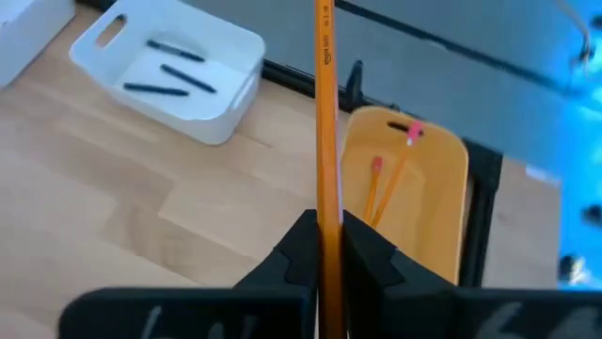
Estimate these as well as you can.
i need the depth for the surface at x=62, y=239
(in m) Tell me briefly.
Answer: 0.344 meters.
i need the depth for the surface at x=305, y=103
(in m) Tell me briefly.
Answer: 0.441 meters.
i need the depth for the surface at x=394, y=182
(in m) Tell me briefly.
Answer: 0.396 meters.
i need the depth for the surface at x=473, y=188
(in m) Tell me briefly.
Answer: 0.417 meters.
